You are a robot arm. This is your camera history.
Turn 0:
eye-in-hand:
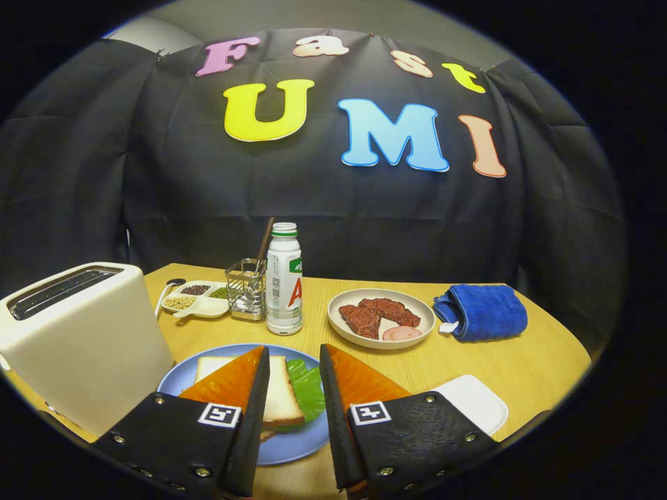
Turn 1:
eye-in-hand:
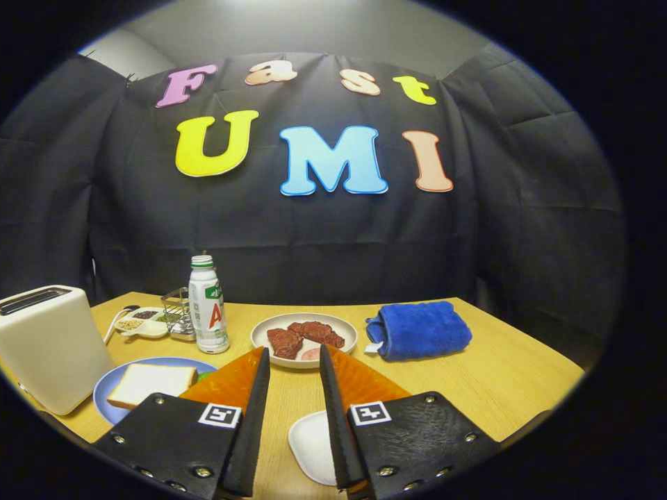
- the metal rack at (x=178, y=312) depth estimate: 35.4 centimeters.
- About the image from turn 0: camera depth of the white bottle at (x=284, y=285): 33.0 centimeters.
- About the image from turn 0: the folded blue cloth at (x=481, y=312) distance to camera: 33.7 centimeters.
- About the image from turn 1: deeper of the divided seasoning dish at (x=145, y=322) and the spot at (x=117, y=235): The spot at (x=117, y=235).
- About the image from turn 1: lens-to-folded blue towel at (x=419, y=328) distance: 36.8 centimeters.
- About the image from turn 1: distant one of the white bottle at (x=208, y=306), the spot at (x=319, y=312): The spot at (x=319, y=312).
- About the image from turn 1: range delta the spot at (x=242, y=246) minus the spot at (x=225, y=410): 60.9 centimeters.
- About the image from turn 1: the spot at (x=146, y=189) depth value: 57.7 centimeters.
